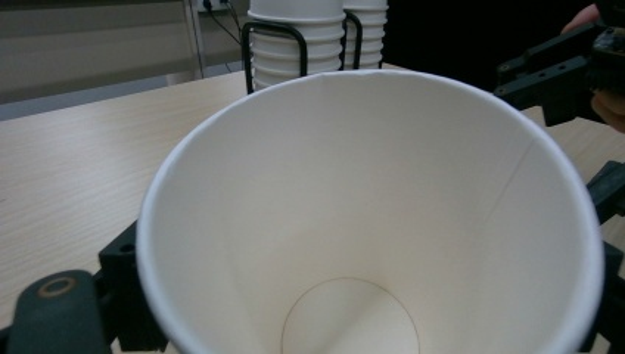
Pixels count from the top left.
**Find the real distance, not the image one, between point (148, 80) and point (264, 221).**
About 173.5 cm

**I want to know how far point (409, 179) is from point (128, 78).**
About 172.1 cm

**Pick the farther one: point (148, 80) or point (242, 179).**
Point (148, 80)

**Depth to point (232, 36), please.**
About 174.9 cm

**i need the depth for point (264, 221)**
About 11.2 cm

**Point (476, 230) or point (409, 179), which one's closer?**
Point (476, 230)

**please estimate depth for point (128, 78)**
About 150.0 cm

